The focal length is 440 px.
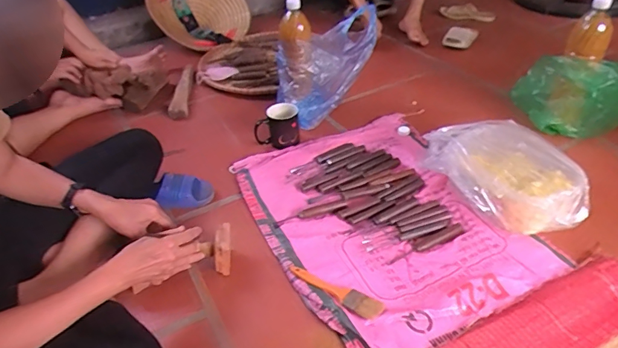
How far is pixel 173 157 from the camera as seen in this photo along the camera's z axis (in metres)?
1.075

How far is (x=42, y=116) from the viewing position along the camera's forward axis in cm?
112.3

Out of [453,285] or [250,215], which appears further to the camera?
[250,215]

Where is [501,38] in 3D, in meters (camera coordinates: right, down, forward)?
(0.684, -0.480, 1.562)

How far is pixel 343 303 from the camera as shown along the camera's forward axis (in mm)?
732

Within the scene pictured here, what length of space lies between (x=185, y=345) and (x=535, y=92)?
993 millimetres

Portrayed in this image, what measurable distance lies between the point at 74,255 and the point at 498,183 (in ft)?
2.490

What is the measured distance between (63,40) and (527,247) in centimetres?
110.1

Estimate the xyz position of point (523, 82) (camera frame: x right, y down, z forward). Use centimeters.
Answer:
(56.7, -24.2, 116.0)

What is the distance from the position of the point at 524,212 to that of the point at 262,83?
2.786 ft

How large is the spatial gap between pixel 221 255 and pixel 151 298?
14.5 cm

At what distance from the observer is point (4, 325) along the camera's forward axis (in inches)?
21.86

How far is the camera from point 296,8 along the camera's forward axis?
1020 millimetres

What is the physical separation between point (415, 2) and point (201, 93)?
32.37 inches

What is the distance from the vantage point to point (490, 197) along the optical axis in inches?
32.45

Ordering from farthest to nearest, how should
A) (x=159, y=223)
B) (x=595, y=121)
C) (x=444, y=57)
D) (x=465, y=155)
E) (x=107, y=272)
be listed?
(x=444, y=57) → (x=595, y=121) → (x=465, y=155) → (x=159, y=223) → (x=107, y=272)

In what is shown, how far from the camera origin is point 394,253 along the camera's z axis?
2.721ft

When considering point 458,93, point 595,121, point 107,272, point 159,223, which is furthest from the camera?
point 458,93

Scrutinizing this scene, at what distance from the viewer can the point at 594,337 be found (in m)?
0.678

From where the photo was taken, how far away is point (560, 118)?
3.451ft

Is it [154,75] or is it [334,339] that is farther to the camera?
[154,75]

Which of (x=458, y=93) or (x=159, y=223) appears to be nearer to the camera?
(x=159, y=223)

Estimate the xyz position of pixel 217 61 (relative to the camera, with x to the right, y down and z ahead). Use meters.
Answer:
(-0.301, -0.369, 1.446)
